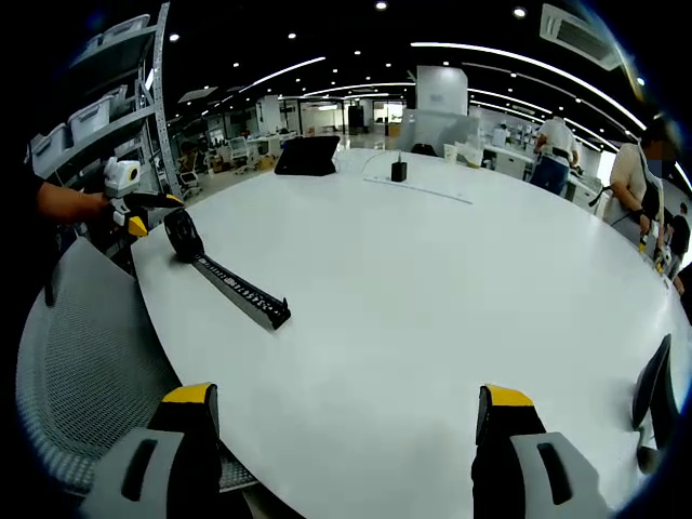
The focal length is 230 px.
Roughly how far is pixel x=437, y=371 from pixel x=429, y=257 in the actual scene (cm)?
About 16.4cm.
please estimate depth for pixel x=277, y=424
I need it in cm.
About 13.9cm.
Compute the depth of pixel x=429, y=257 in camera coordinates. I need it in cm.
About 29.1cm.
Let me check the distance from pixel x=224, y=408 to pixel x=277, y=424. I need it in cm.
About 4.9cm.
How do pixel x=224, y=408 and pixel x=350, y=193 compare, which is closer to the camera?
Pixel x=224, y=408.
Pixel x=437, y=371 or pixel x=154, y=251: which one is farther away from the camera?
Pixel x=154, y=251.
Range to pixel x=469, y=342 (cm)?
About 18.8cm.
